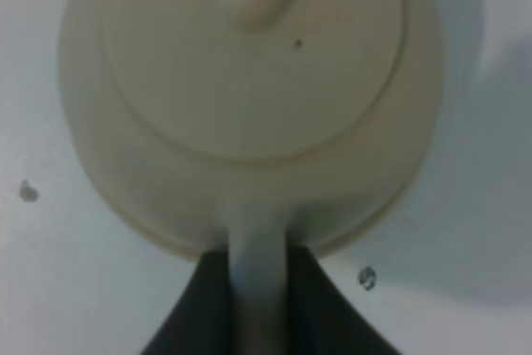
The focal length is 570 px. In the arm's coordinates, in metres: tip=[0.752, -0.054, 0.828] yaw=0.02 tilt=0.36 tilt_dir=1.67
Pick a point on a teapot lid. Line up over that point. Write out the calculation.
Teapot lid: at (212, 67)
Going straight down, the gripper lands at: (238, 213)
Gap right in the image ≈ -0.007 m
Gap up in the image ≈ 0.044 m
Image right, in the arm's axes = (cos(yaw), sin(yaw)) = (cos(0.02), sin(0.02)) = (1.000, 0.020)
Image up, in the arm's axes = (-sin(yaw), cos(yaw)) = (-0.020, 1.000)
Move = gap right × image right + gap up × image up = -0.007 × (1.000, 0.020) + 0.044 × (-0.020, 1.000) = (-0.008, 0.044) m
New position = tip + move = (0.752, -0.054) + (-0.008, 0.044) = (0.744, -0.010) m
Length of the move = √((-0.008)² + 0.044²) = 0.045 m
Lined up before moving (within 0.02 m)? 0.045 ≥ 0.02, so no
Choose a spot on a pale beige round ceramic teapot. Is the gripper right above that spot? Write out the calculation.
Pale beige round ceramic teapot: at (252, 45)
Going straight down, the gripper lands at: (238, 213)
Gap right in the image ≈ 0.003 m
Gap up in the image ≈ 0.050 m
Image right, in the arm's axes = (cos(yaw), sin(yaw)) = (cos(0.02), sin(0.02)) = (1.000, 0.020)
Image up, in the arm's axes = (-sin(yaw), cos(yaw)) = (-0.020, 1.000)
Move = gap right × image right + gap up × image up = 0.003 × (1.000, 0.020) + 0.050 × (-0.020, 1.000) = (0.002, 0.050) m
New position = tip + move = (0.752, -0.054) + (0.002, 0.050) = (0.754, -0.004) m
Length of the move = √(0.002² + 0.050²) = 0.050 m
Lined up (within 0.02 m)? 0.050 ≥ 0.02, so no
